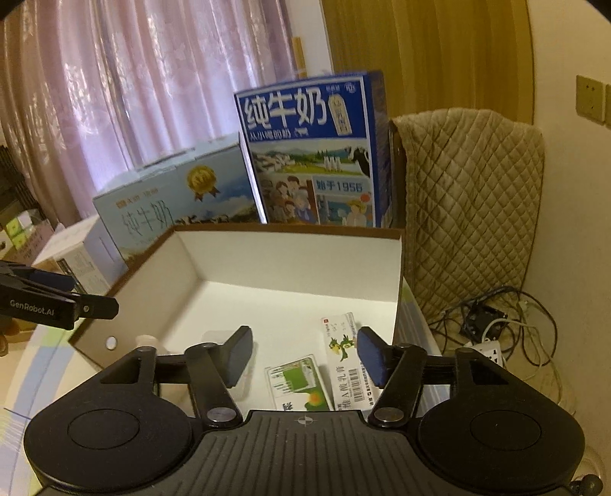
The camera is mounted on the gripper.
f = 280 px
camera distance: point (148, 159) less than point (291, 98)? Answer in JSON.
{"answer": false}

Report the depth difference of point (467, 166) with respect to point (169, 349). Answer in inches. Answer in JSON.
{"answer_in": 4.3}

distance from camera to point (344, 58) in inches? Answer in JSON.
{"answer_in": 15.6}

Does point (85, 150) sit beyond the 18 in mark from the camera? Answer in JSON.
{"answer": true}

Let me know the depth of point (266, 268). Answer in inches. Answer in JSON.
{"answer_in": 15.7}

